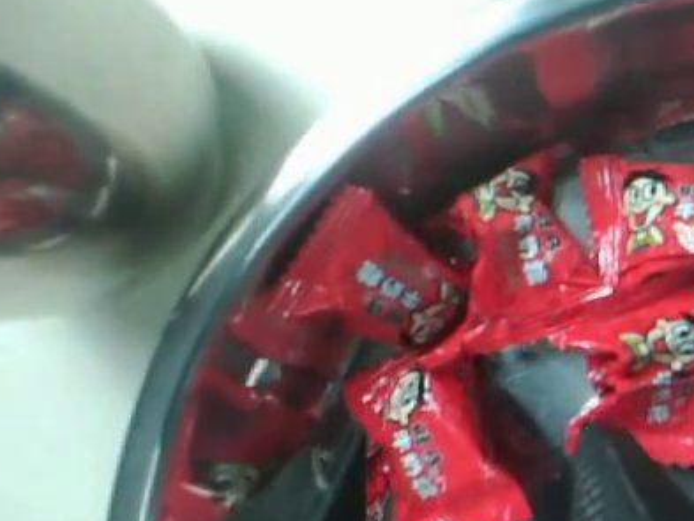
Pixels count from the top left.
TCP advance needed to reach the red candy at (454, 495) (millimeters) = 34
left-right and up-down from the tool axis to the red candy at (454, 495) (millimeters; positive means right and up) = [-3, -28]
